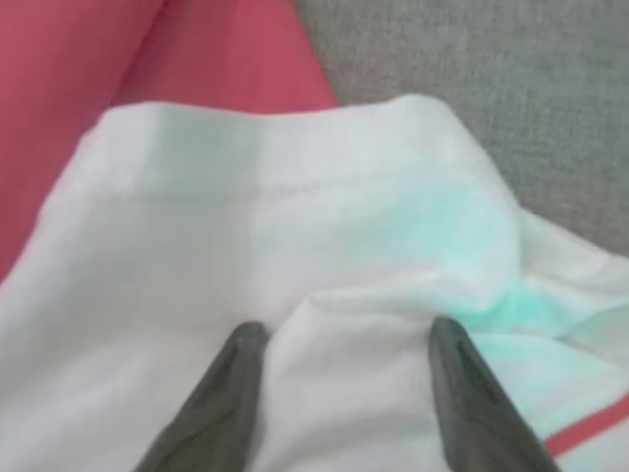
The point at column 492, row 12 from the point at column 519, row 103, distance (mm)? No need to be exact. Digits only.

24

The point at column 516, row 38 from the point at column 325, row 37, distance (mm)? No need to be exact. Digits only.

47

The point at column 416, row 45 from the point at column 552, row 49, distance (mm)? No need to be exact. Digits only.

32

